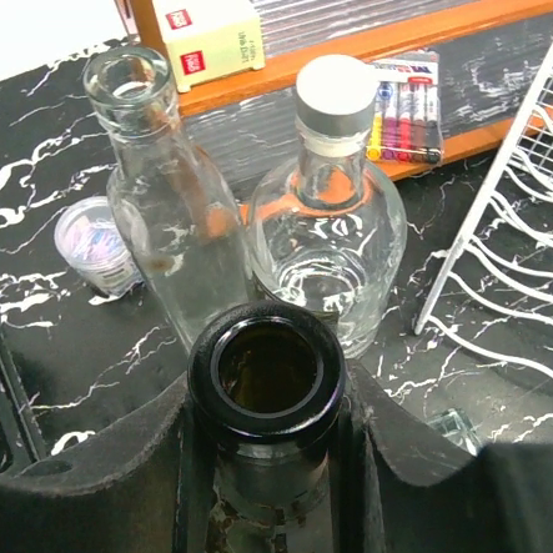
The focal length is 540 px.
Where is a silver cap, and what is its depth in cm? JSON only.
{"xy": [337, 84], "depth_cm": 21.5}
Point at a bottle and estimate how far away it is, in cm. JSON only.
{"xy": [326, 212], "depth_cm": 26.6}
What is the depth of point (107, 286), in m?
0.418
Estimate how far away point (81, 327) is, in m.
0.421
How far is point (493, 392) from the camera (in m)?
0.404
